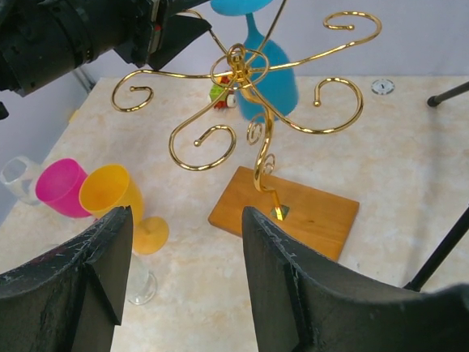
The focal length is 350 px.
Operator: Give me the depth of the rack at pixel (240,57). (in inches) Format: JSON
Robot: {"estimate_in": 12.9}
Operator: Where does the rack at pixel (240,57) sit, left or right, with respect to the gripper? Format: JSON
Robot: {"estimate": "right"}
